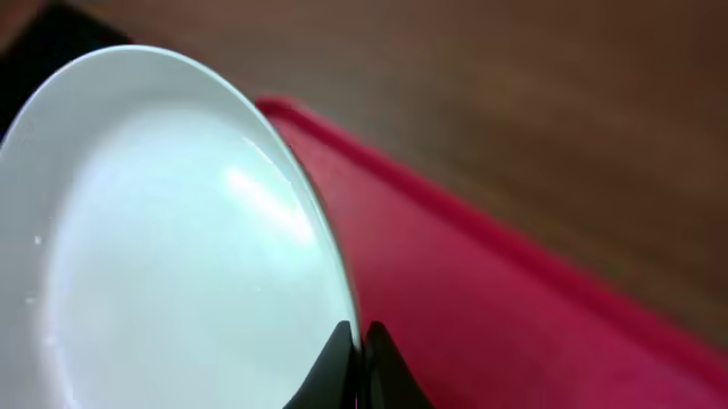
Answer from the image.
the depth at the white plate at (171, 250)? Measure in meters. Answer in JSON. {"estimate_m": 0.133}
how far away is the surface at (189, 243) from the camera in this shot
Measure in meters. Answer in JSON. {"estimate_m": 0.130}
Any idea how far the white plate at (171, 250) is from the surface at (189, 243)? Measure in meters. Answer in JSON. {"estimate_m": 0.009}
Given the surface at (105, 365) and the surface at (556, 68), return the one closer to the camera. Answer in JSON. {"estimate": "surface at (105, 365)"}
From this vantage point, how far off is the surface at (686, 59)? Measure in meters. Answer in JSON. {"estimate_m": 0.257}
